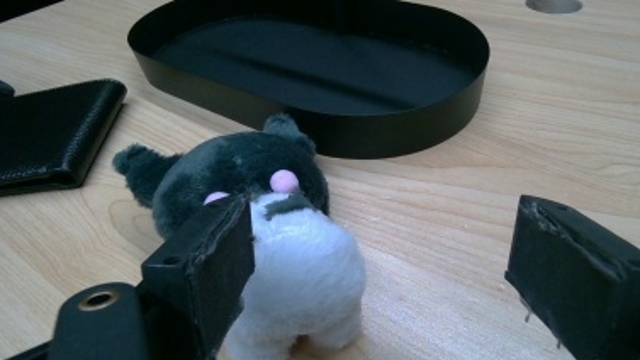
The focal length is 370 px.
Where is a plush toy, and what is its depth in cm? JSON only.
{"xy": [233, 163], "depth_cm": 14.1}
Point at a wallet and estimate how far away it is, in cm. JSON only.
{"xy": [53, 123], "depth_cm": 23.3}
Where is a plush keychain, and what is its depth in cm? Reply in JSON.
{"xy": [303, 292], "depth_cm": 11.0}
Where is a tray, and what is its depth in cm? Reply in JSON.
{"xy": [367, 65], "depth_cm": 28.2}
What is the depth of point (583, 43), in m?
0.29
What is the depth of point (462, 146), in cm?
21.3
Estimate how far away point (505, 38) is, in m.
0.30
